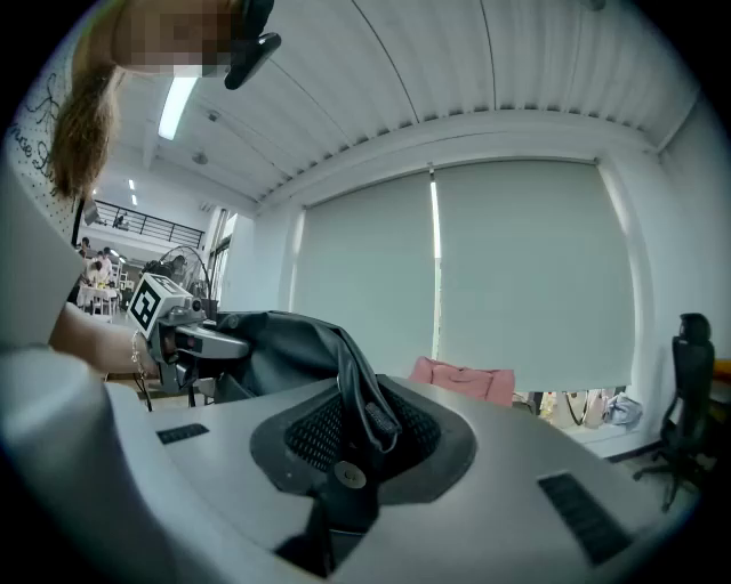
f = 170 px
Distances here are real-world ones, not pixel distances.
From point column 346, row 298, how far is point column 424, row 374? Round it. about 94 cm
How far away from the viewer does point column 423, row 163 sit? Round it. about 133 cm
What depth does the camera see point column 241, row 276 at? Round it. about 239 cm
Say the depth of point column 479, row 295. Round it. about 110 cm
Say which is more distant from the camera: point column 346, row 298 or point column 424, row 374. point column 346, row 298
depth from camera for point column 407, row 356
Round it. about 128 cm
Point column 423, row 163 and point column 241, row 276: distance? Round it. about 287 cm
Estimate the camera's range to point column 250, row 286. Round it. about 218 cm
